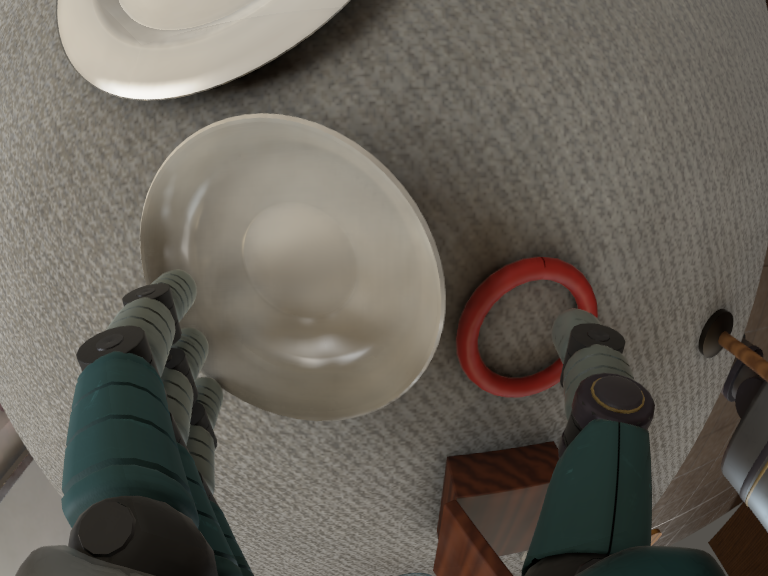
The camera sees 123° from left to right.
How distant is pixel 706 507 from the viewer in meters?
1.996

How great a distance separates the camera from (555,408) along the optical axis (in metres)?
0.288

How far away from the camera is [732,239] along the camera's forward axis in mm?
233

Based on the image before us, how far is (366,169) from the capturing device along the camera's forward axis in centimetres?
15.4

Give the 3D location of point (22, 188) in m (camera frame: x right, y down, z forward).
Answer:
(-0.321, -0.088, 0.194)

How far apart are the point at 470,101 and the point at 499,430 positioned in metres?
0.266

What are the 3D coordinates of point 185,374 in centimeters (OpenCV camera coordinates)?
(-10.1, 4.4, 16.0)

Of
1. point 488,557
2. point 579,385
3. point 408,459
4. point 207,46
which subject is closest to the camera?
point 579,385

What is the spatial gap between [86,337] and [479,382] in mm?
344

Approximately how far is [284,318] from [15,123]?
0.315 metres

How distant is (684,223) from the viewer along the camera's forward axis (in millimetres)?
228

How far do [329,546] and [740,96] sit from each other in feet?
2.192

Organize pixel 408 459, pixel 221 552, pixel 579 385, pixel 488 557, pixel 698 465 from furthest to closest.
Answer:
pixel 698 465 → pixel 408 459 → pixel 488 557 → pixel 579 385 → pixel 221 552

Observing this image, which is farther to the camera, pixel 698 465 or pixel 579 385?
pixel 698 465

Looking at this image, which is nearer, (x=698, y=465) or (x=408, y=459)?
(x=408, y=459)

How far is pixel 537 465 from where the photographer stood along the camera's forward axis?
27.7 cm

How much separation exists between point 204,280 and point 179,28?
17.4 centimetres

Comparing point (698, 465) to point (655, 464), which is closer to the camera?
point (655, 464)

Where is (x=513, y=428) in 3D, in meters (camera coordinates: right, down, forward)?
(0.117, 0.127, 0.293)

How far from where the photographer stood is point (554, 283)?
9.56 inches

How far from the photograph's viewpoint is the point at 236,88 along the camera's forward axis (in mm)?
188

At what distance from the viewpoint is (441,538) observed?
26.4cm

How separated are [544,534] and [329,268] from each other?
176mm
